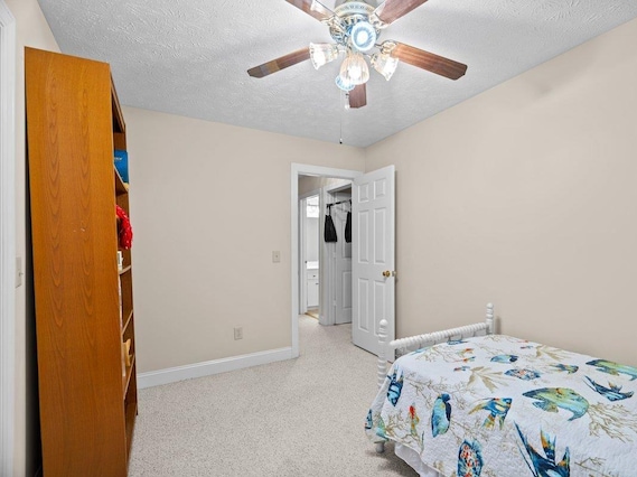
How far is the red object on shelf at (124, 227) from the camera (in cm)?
197.2
